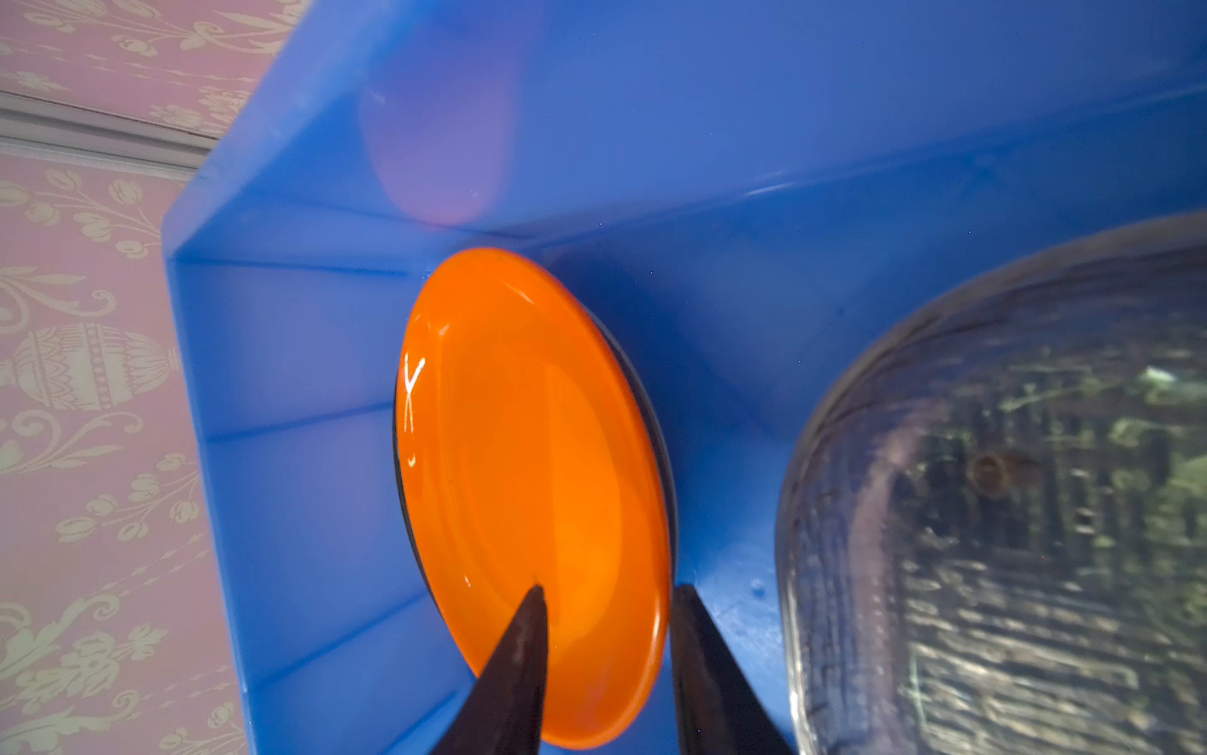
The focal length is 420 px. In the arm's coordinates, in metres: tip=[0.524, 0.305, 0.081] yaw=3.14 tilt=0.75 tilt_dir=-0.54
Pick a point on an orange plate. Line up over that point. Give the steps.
Orange plate: pixel (525, 452)
Where the gripper would land: (705, 521)
Gap right in the picture ≈ -0.066 m
Gap up in the picture ≈ 0.014 m
Picture right, in the arm's axes = (cos(yaw), sin(yaw)) = (cos(3.14), sin(3.14)) = (-1.000, 0.002)
Picture up, in the arm's axes = (-sin(yaw), cos(yaw)) = (-0.002, -1.000)
Move = gap right · picture right + gap up · picture up = -0.066 · (-1.000, 0.002) + 0.014 · (-0.002, -1.000) = (0.066, -0.014) m
Target = tip + move = (0.524, 0.305) + (0.066, -0.014) = (0.590, 0.291) m
Distance to move = √(0.066² + (-0.014)²) = 0.067 m
Lined up before moving (within 0.02 m)? 0.067 ≥ 0.02, so no
